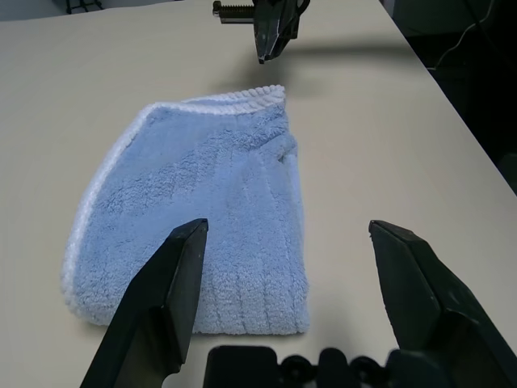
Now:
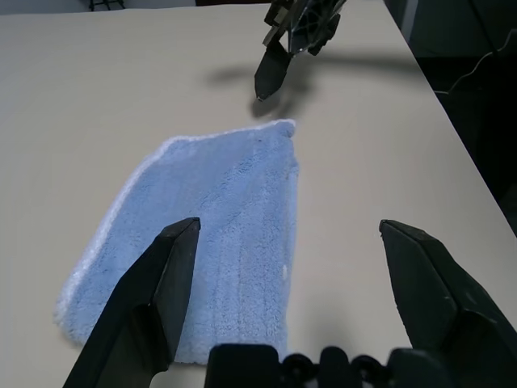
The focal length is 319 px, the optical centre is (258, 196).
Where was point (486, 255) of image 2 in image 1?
[444, 229]
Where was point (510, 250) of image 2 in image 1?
[467, 222]
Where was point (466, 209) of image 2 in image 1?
[426, 186]
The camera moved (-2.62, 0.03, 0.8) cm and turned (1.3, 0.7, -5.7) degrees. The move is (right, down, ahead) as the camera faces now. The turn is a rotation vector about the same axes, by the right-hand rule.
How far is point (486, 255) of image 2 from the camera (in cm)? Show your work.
Match in image 1: (444, 229)
Lens distortion: small
Without the rotation = (444, 229) rotated by (-1.3, -0.7, 5.7) degrees = (435, 254)
Parallax in x = 435 − 486 = -51 px
Pixels from centre = 435 − 258 = 177 px
Depth = (focal length × move right − pixels from centre × move ahead) / parallax = (319 × (-2.62) − 177 × 0.8) / (-51) = (-835.78 − 141.6) / (-51) = -977.38 / (-51) = 19.2 cm
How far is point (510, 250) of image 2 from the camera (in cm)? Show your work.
Match in image 1: (467, 222)
Lens distortion: small
Without the rotation = (467, 222) rotated by (-1.3, -0.7, 5.7) degrees = (458, 249)
Parallax in x = 458 − 510 = -52 px
Pixels from centre = 458 − 258 = 200 px
Depth = (focal length × move right − pixels from centre × move ahead) / parallax = (319 × (-2.62) − 200 × 0.8) / (-52) = (-835.78 − 160) / (-52) = -995.78 / (-52) = 19.1 cm
